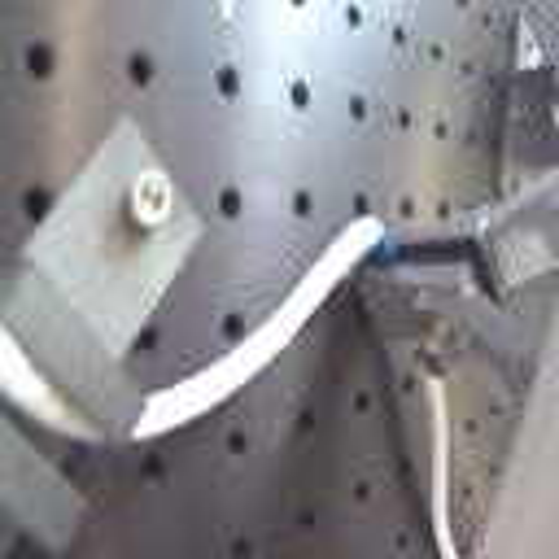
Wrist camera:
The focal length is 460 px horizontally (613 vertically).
Query: The metal clip at (111, 251) and the spot at (251, 530): which of them is farther from the lens?
Result: the spot at (251, 530)
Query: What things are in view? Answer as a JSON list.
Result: ["perforated metal board", "white cable", "metal bracket", "screw", "grey gripper"]
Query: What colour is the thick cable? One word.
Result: White
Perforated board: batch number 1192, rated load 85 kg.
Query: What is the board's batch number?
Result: The board's batch number is 1192.
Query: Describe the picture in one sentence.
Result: A thick white cable runs from a metal bracket to a grey gripper in front of a metal board full of round holes.
